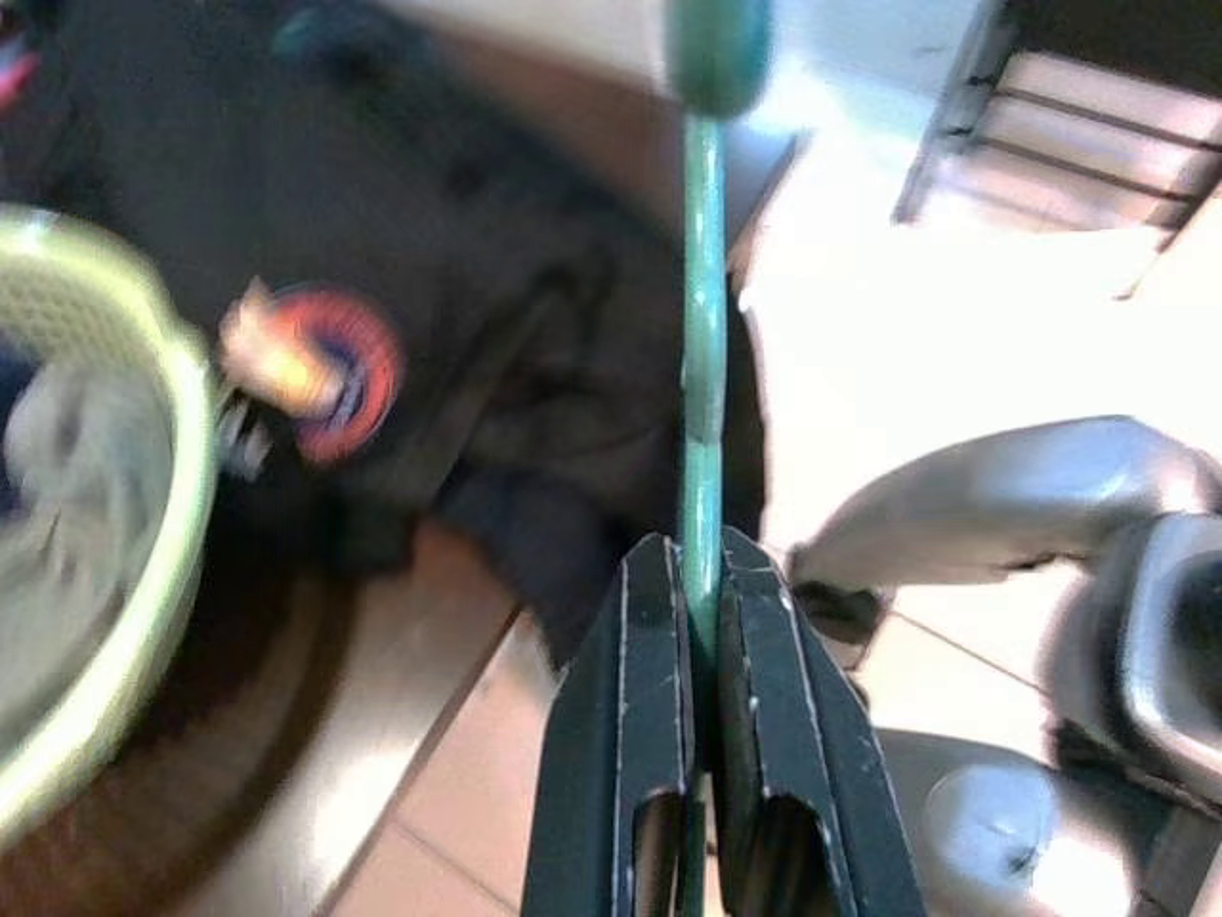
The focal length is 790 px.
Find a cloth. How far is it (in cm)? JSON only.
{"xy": [86, 434], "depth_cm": 32.8}
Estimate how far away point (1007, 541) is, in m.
0.458
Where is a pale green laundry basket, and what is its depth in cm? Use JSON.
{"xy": [83, 297], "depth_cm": 31.8}
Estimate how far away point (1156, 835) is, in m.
0.312
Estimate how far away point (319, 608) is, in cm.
34.3
